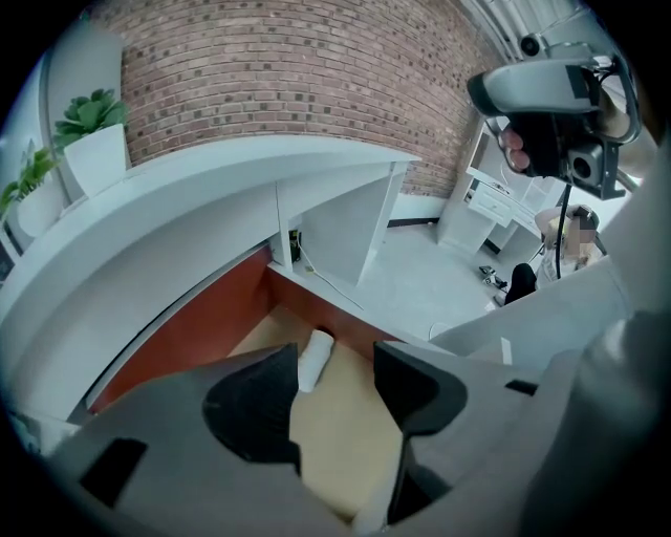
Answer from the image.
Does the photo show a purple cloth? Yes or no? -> No
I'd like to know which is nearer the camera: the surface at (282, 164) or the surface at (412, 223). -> Pretty sure it's the surface at (282, 164).
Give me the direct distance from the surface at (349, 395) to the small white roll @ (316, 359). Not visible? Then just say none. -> roughly 72 mm
